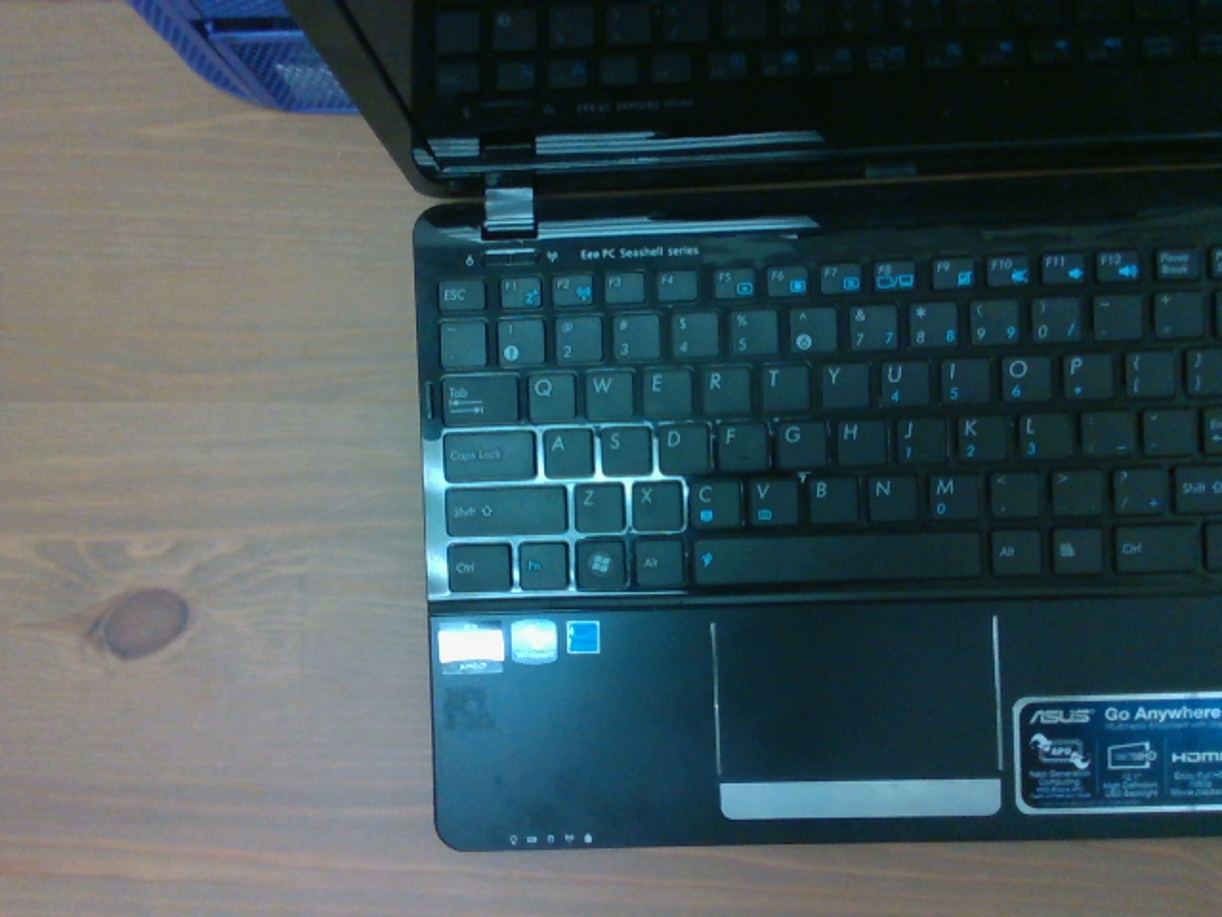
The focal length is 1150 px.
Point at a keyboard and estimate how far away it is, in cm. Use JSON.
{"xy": [936, 409], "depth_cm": 35.5}
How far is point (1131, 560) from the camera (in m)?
0.35
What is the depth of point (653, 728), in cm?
35.3
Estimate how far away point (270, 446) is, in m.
0.38
